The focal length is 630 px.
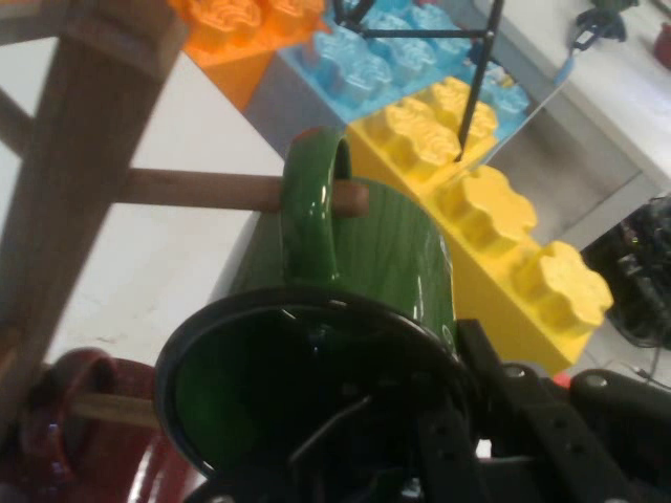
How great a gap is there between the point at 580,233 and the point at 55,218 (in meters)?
1.206

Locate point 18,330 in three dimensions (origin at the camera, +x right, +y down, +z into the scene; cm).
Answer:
(-10.0, 2.5, 20.2)

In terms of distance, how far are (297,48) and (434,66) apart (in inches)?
10.61

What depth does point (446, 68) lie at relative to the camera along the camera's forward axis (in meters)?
1.058

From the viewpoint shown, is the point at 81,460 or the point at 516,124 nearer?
the point at 81,460

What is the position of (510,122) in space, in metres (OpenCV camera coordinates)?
(0.291, -0.217, 1.070)

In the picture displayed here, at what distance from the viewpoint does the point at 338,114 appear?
2.813 feet

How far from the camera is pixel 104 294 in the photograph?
44.1 centimetres

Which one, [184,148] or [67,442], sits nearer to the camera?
[67,442]

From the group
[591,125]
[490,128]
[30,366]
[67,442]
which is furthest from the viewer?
[591,125]

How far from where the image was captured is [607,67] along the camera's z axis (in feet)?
4.152

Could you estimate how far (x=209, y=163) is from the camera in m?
0.560

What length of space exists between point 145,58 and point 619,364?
1713 millimetres

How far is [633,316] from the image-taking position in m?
1.696

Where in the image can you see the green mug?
(393, 262)

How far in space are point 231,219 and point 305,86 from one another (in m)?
0.383

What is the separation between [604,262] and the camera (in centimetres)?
174.4

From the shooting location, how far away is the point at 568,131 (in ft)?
3.829
